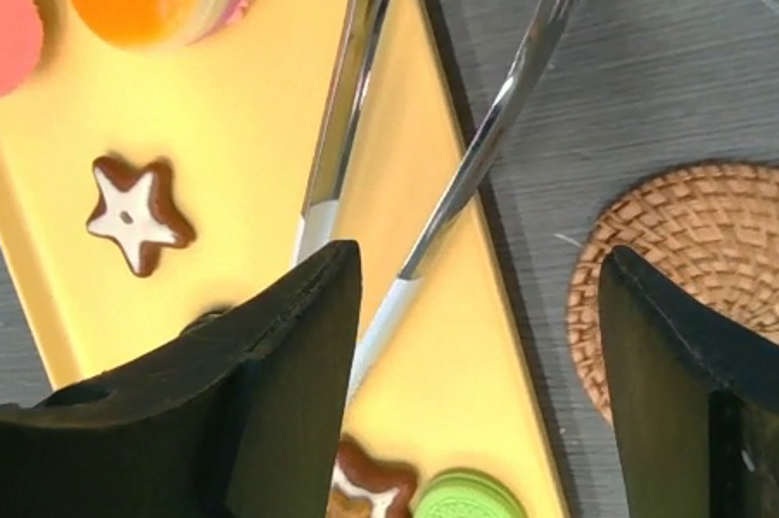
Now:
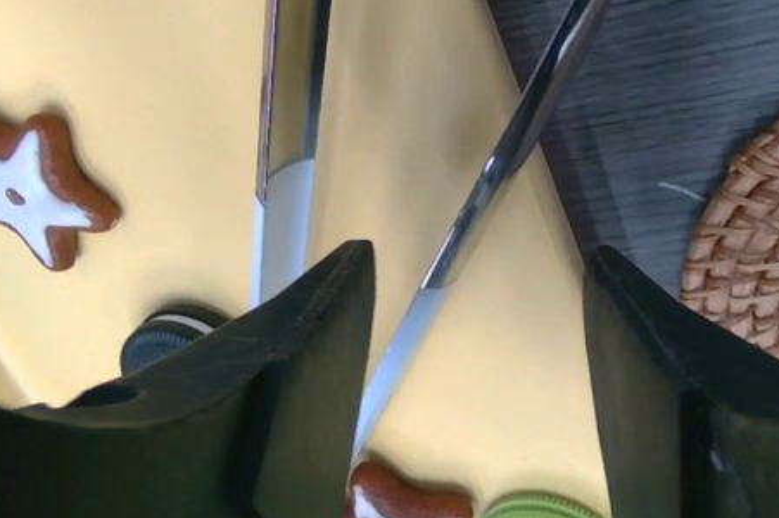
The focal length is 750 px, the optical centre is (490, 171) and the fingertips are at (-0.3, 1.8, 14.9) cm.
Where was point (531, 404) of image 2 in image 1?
[466, 395]
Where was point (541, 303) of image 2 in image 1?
[477, 317]
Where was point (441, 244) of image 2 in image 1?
[408, 256]
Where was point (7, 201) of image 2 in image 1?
[120, 220]
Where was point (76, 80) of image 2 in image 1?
[184, 143]
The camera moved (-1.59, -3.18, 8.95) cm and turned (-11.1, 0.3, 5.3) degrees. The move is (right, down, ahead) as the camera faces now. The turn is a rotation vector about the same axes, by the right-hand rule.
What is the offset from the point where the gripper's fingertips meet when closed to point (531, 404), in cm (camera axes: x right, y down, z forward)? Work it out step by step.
Same point in image 1: (466, 395)
Lens distortion: small
With the camera's turn undone = (466, 395) rotated by (11.1, -0.3, -5.3) degrees = (476, 245)
Parallax in y = 245 - 404 = -159 px
Pixels from centre = 245 - 171 = 74 px
Depth = (focal length × move down - pixels from centre × move ahead) / parallax = (750 × (-3.18) - 74 × 8.95) / (-159) = (-2385 - 662.3) / (-159) = -3047.3 / (-159) = 19.2 cm
Right of the camera = (x - centre x) × depth / focal length = (531 - 490) × 19.2 / 750 = 1.0 cm
Down from the camera = (y - centre y) × depth / focal length = (404 - 171) × 19.2 / 750 = 6.0 cm
Offset = (right, down, depth) - fingertips = (1.0, 6.0, 19.2) - (-0.3, 1.8, 14.9) = (1.3, 4.2, 4.3) cm
Would the fingertips close on that exact spot? no
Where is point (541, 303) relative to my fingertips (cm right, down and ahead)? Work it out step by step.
Same point in image 1: (477, 317)
Lens distortion: small
With the camera's turn undone = (477, 317) rotated by (11.1, -0.3, -5.3) degrees = (480, 171)
Parallax in y = 171 - 303 = -132 px
Pixels from centre = 171 - 171 = 0 px
Depth = (focal length × move down - pixels from centre × move ahead) / parallax = (750 × (-3.18) - 0 × 8.95) / (-132) = (-2385 - 0) / (-132) = -2385 / (-132) = 18.1 cm
Right of the camera = (x - centre x) × depth / focal length = (541 - 490) × 18.1 / 750 = 1.2 cm
Down from the camera = (y - centre y) × depth / focal length = (303 - 171) × 18.1 / 750 = 3.2 cm
Offset = (right, down, depth) - fingertips = (1.2, 3.2, 18.1) - (-0.3, 1.8, 14.9) = (1.5, 1.4, 3.2) cm
Would the fingertips close on that exact spot? no
